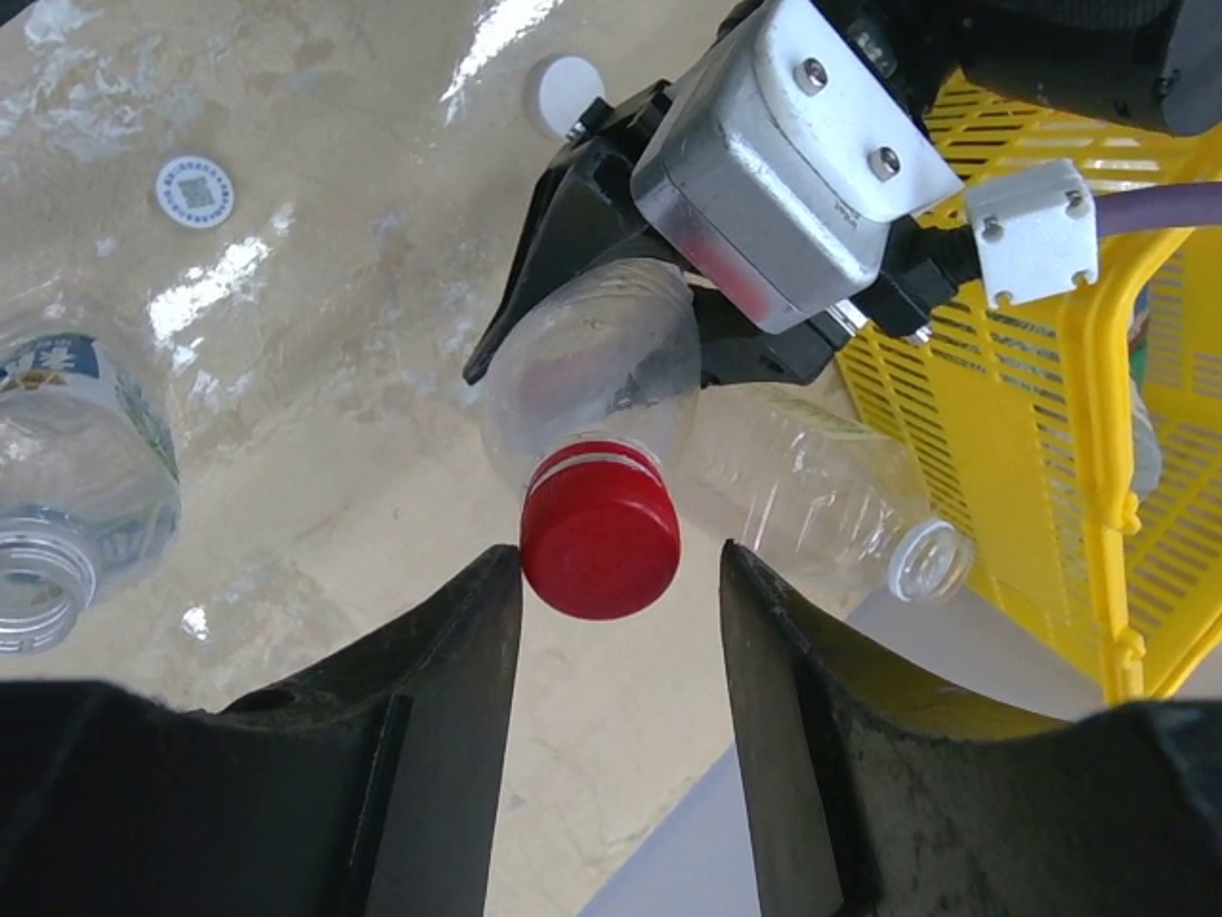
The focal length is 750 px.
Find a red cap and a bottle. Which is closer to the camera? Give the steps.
Red cap: pixel (600, 524), depth ≈ 13.9 cm
Bottle: pixel (90, 505), depth ≈ 20.4 cm
Compare the depths: 13.9 < 20.4
Answer: red cap
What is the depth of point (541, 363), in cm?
19.4
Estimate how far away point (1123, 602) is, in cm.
45.5
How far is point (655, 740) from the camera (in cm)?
65.2
